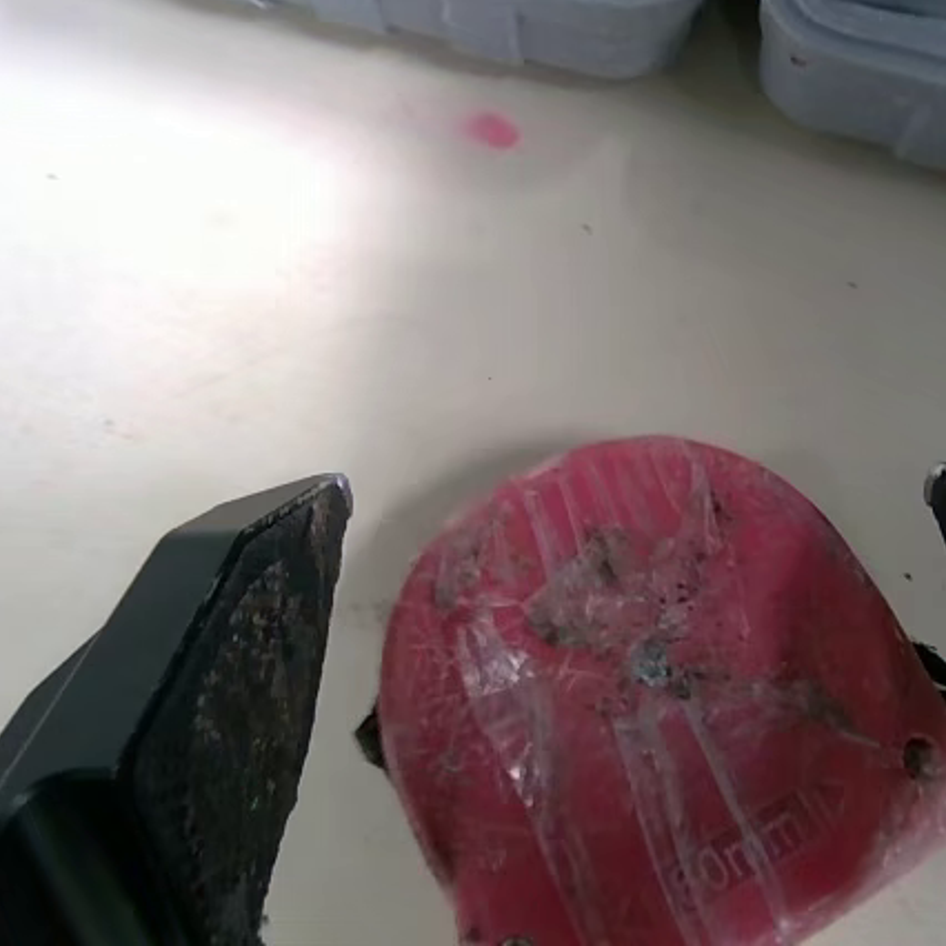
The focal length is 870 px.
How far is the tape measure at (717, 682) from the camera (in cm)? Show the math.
True span ≈ 5.3 cm
Endpoints: (407, 813), (888, 610)
Span in pixels = √((888 − 407)² + (813 − 610)²) = 522 px
Depth = focal length × true span / span in pixels = 870 × 5.3 / 522 = 8.8 cm
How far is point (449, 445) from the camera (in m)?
0.112
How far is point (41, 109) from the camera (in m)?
0.138
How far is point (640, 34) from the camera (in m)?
0.126
